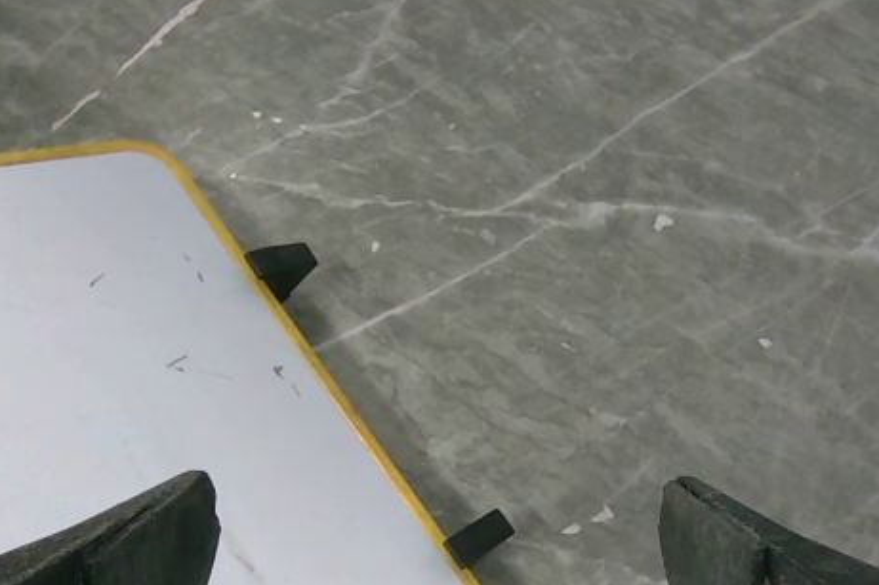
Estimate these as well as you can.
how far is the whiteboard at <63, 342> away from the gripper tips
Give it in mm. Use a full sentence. The gap from the gripper tips to the whiteboard at <63, 342> is around 189 mm.
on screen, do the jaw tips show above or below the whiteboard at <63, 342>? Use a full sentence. In the image, the jaw tips are below the whiteboard at <63, 342>.
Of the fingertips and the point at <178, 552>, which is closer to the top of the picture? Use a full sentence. The fingertips are closer to the top edge than the point at <178, 552>.
